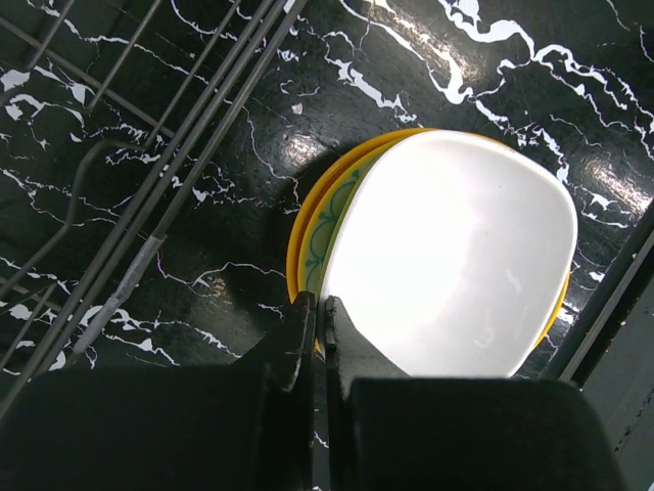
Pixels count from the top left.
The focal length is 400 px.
**Question:** what is distance of the point at (x=266, y=234) to the camera
No need to be exact.
**Answer:** 24 cm

**Question:** Could you estimate how far the point at (x=152, y=127) is from the camera? No need to be exact.
**Answer:** 22 cm

**Question:** Camera-wise, the point at (x=19, y=260) or the point at (x=503, y=173), which is closer?
**Answer:** the point at (x=503, y=173)

**Question:** Give the depth of the point at (x=258, y=117) relative to the camera. No need to be exact.
**Answer:** 23 cm

